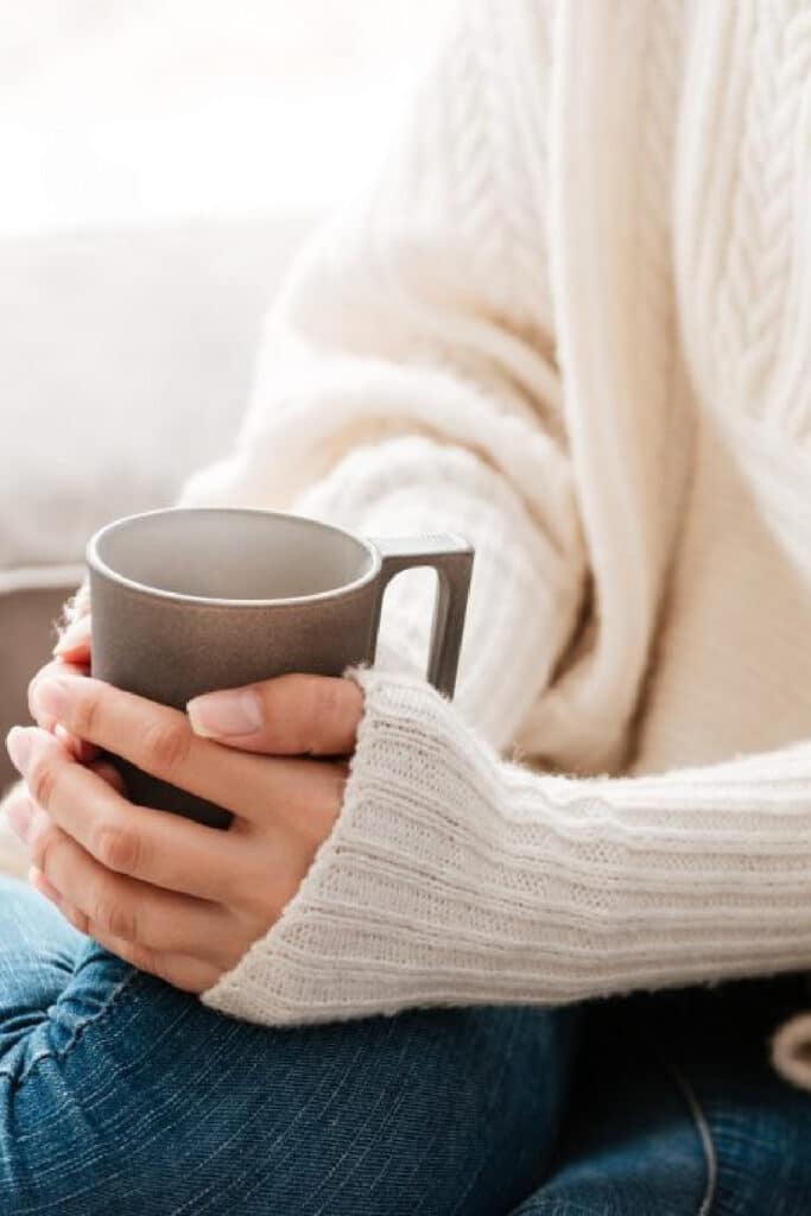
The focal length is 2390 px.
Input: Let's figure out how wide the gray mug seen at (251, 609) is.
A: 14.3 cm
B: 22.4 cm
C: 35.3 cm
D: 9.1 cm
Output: D: 9.1 cm
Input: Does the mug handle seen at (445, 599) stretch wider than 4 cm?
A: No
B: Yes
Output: A: No
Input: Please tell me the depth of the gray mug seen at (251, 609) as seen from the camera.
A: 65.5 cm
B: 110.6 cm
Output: A: 65.5 cm
